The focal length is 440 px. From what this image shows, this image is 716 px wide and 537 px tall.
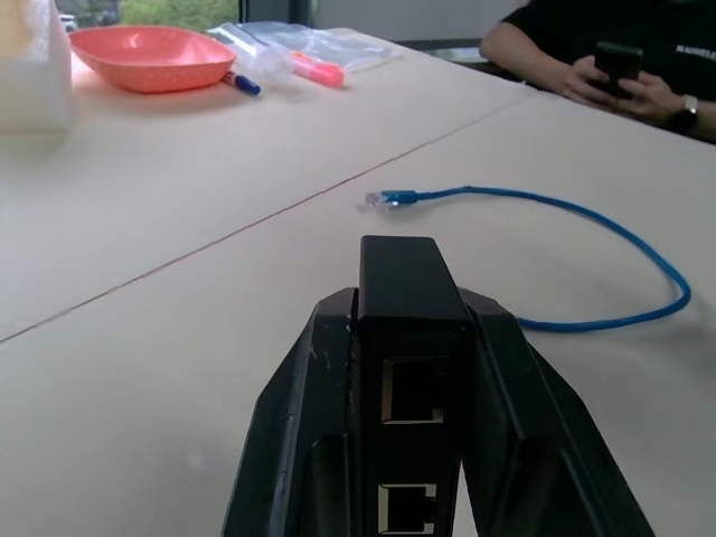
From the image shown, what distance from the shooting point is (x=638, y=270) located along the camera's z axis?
0.903ft

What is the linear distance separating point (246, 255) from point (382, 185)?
0.129 m

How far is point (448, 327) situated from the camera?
7.0 centimetres

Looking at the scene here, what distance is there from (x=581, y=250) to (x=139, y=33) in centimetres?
44.6

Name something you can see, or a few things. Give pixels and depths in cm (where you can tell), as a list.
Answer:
- blue Ethernet cable [589, 213]
- small black box [412, 336]: 7.0 cm

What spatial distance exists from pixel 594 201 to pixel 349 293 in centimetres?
32.4

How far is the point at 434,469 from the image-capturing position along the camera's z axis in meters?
0.077

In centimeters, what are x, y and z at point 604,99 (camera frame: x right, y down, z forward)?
(38.9, -27.2, 68.8)

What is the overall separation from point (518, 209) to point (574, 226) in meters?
0.040

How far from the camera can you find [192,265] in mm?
221

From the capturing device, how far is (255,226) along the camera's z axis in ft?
0.840

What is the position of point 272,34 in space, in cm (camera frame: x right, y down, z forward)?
(-11.3, -31.4, 57.9)

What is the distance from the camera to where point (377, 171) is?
13.26 inches

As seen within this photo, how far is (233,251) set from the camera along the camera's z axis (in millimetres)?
235

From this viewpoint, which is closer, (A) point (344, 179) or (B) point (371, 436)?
(B) point (371, 436)

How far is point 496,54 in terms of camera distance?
0.920m

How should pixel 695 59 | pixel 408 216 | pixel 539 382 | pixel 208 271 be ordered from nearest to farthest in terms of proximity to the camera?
pixel 539 382 < pixel 208 271 < pixel 408 216 < pixel 695 59

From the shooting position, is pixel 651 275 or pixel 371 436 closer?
pixel 371 436
